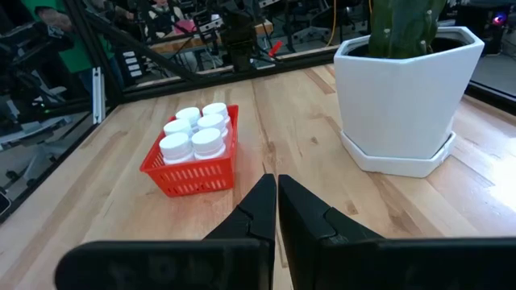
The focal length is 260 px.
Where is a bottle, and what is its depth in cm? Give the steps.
Position in the image: (206, 139)
Edges: (193, 146), (223, 141)
Span in pixels = √((223 − 193)² + (146 − 141)²) = 30 px
Actual span ≈ 3.4 cm
Depth = focal length × actual span / span in pixels = 260 × 3.4 / 30 = 29.5 cm
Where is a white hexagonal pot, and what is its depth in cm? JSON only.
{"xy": [400, 93], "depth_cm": 24.5}
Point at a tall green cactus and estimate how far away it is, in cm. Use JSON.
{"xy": [404, 18], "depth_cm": 24.4}
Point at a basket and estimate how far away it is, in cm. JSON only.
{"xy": [197, 176], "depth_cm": 31.5}
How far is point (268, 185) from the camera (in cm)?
9.1
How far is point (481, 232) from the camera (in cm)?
22.8
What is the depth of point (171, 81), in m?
0.752
